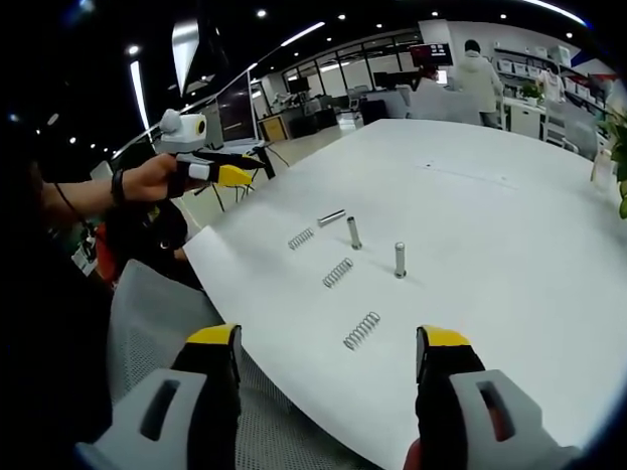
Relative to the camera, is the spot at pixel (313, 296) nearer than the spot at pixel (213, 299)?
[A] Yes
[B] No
[A] Yes
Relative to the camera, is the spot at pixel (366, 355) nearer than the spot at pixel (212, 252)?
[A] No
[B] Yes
[B] Yes
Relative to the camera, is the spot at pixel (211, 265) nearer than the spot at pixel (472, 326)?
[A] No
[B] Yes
[A] No
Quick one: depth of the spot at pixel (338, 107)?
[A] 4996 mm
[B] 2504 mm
[A] 4996 mm
